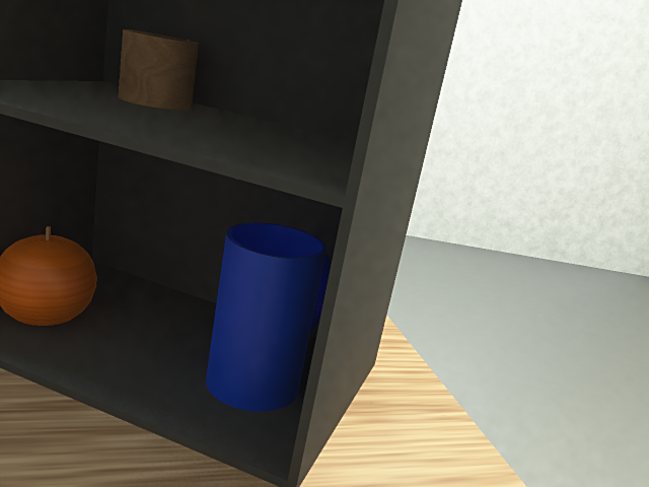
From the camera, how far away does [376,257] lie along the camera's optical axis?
1.209 feet

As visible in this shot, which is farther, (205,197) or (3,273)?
(205,197)

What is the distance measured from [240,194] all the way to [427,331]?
2.30 metres

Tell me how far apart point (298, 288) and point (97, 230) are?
274mm

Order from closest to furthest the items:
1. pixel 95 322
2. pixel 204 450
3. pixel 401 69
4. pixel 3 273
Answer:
1. pixel 401 69
2. pixel 204 450
3. pixel 3 273
4. pixel 95 322

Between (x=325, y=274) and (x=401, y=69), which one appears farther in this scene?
(x=325, y=274)

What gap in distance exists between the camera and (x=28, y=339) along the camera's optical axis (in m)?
0.42

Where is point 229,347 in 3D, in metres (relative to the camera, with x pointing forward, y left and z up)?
(0.382, 0.061, -0.067)

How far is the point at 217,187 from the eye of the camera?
1.646ft

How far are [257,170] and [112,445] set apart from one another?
18.4cm

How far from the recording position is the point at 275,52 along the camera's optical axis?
1.496 ft

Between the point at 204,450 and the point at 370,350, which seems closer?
the point at 204,450

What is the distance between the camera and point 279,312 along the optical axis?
0.37 metres

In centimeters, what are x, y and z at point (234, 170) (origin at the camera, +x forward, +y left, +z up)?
(30.0, 4.5, 3.7)

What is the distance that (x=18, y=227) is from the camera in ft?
1.55

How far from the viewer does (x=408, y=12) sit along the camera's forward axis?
27.4 cm

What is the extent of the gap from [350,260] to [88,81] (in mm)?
317

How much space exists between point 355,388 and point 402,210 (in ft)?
0.44

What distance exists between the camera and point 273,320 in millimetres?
371

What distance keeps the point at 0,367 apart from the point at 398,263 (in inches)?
11.28

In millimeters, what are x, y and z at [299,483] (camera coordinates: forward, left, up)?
(340, 14, -137)

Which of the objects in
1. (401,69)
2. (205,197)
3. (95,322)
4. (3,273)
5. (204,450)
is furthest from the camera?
(205,197)

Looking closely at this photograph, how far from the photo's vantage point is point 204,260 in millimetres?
524
